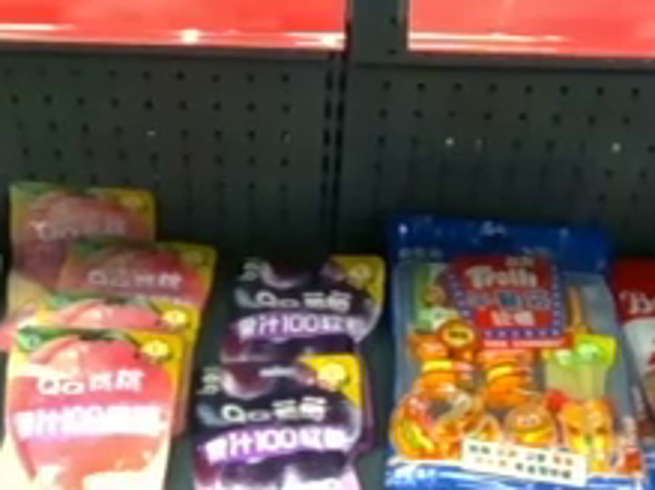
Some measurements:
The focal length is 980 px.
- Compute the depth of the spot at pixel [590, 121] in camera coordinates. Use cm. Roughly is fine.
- 70 centimeters
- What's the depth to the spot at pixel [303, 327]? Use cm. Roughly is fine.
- 68 centimeters
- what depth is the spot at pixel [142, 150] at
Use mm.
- 709 millimeters
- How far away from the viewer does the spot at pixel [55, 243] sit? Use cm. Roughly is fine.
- 74 centimeters
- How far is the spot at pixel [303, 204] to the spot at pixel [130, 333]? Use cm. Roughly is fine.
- 18 centimeters
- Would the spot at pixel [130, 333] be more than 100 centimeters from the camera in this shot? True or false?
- False
